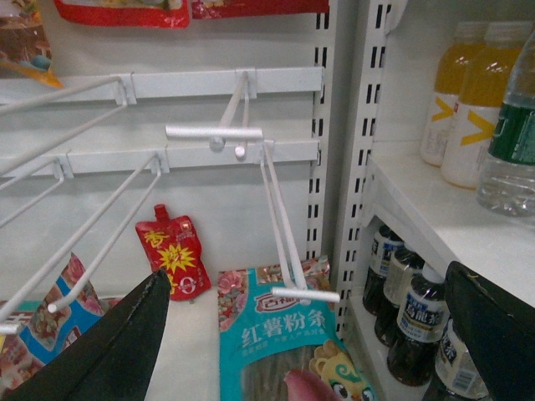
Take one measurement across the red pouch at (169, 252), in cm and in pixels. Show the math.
Physical size ≈ 8.8 cm
Opposite edges: (150, 261), (199, 241)
Size in the image = sqrt((199 - 150)^2 + (261 - 241)^2) = 53 px
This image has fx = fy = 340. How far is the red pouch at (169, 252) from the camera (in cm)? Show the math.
Depth = focal length * physical size / size in the image = 340 * 8.8 / 53 = 56.5 cm
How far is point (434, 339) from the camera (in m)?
0.443
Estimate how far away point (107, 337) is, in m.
0.071
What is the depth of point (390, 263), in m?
0.520
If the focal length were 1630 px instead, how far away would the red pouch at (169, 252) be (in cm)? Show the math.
Depth = focal length * physical size / size in the image = 1630 * 8.8 / 53 = 270.6 cm
